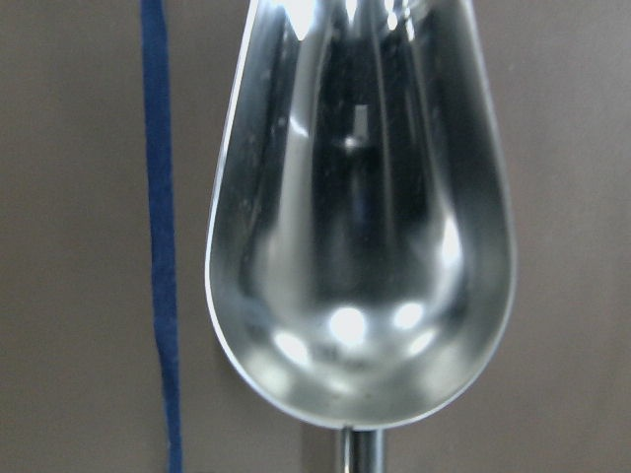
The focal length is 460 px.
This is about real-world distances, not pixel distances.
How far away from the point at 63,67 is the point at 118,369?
122 millimetres

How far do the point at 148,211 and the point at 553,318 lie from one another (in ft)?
0.574

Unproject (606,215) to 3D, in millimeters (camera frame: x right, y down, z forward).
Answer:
(120, -8, 189)

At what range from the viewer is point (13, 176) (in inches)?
6.99

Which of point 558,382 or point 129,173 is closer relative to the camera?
point 129,173

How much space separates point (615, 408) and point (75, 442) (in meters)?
0.238

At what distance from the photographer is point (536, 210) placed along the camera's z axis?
0.187m

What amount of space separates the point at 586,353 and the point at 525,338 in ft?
0.095

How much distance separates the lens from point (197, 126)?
0.177 metres

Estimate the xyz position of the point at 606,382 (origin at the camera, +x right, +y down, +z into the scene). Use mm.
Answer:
(128, 66, 201)

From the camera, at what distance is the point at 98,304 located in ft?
0.612

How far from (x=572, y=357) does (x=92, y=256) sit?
0.680 ft

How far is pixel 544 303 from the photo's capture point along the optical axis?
0.194 meters

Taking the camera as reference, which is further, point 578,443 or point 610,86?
point 578,443

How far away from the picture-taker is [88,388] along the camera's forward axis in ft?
0.630

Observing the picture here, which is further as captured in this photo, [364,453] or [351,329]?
[364,453]

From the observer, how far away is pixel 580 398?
0.202 m

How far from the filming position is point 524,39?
0.578ft

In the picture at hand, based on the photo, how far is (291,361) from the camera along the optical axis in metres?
0.179

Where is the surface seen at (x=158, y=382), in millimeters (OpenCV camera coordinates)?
(-67, 63, 193)

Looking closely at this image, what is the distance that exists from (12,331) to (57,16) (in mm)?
126
